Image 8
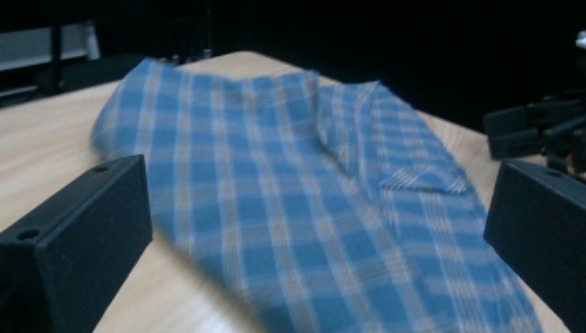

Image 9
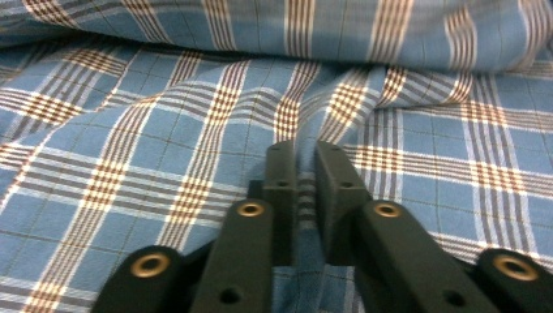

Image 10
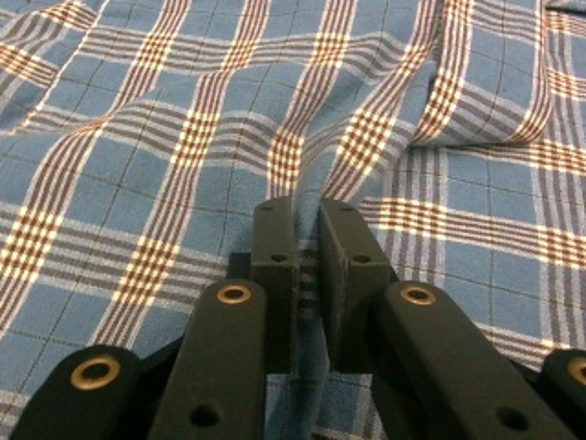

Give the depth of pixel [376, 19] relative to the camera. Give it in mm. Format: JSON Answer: {"result_mm": 166}
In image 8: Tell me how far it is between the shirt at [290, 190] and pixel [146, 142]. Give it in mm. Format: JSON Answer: {"result_mm": 128}
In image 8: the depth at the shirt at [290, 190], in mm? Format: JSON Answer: {"result_mm": 272}
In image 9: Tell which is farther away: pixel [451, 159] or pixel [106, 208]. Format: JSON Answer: {"result": "pixel [451, 159]"}
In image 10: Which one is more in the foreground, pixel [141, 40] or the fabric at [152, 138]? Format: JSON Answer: {"result": "fabric at [152, 138]"}
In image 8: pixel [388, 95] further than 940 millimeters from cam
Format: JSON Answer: {"result": false}
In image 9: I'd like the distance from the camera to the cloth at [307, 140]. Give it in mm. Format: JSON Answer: {"result_mm": 111}
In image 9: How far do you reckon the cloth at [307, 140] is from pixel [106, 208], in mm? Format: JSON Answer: {"result_mm": 78}
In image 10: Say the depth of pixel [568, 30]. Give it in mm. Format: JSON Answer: {"result_mm": 193}
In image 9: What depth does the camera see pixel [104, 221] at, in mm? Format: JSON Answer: {"result_mm": 99}
